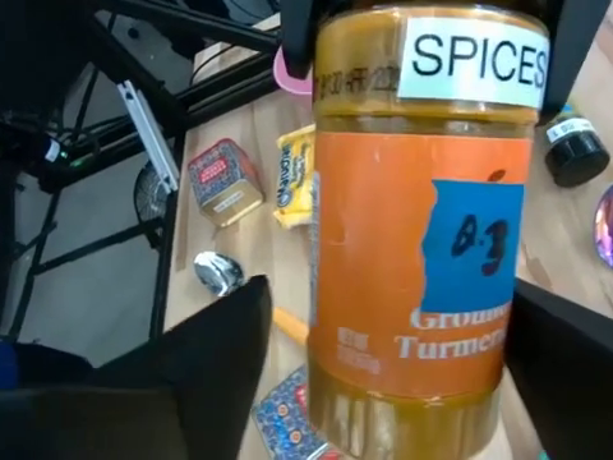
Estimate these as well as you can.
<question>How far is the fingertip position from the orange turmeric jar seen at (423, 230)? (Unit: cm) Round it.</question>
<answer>4</answer>
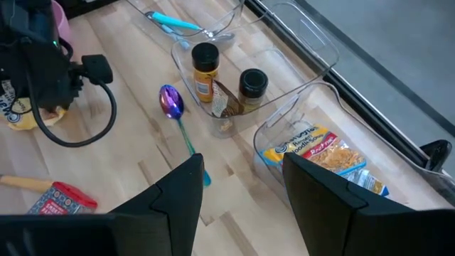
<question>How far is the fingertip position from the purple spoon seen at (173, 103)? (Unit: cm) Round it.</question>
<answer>34</answer>
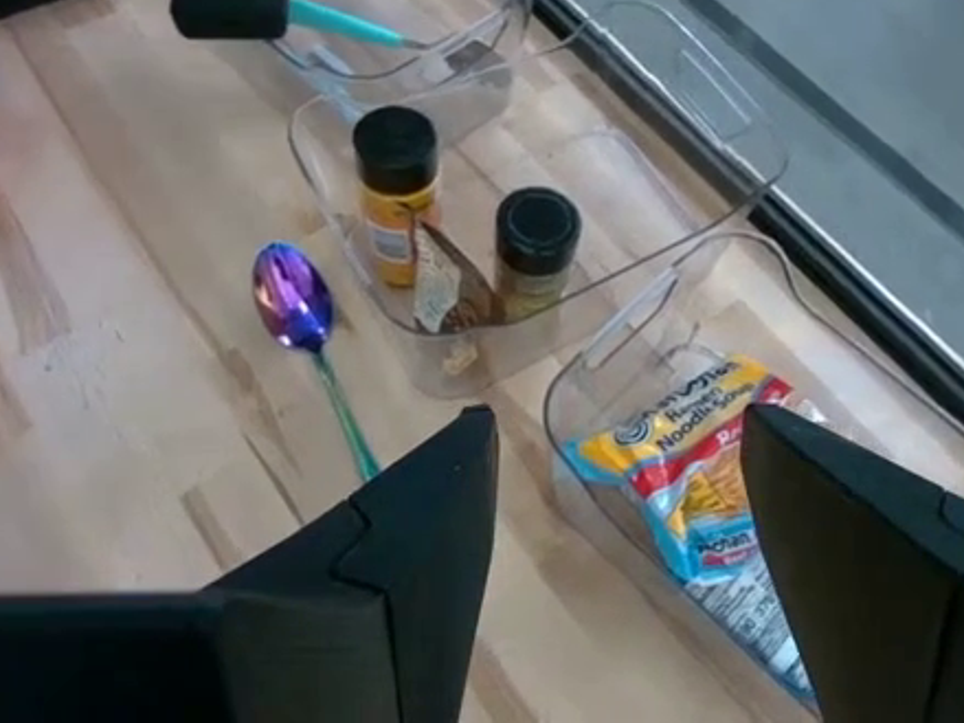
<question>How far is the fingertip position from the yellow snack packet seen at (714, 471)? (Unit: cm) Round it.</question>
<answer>27</answer>
